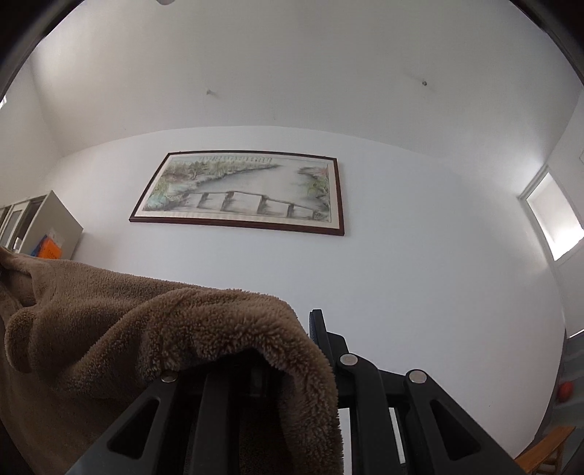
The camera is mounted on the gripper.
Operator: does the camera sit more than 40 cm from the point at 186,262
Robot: Yes.
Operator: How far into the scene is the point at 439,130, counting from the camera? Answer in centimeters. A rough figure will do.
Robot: Around 144 cm.
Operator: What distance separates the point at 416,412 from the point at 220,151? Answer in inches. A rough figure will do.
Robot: Around 64 in.
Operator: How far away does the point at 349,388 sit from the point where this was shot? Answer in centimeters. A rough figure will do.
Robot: Around 6 cm.
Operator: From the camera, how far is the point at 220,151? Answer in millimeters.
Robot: Around 1377 mm.
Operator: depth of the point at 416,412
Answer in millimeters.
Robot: Around 45 mm.
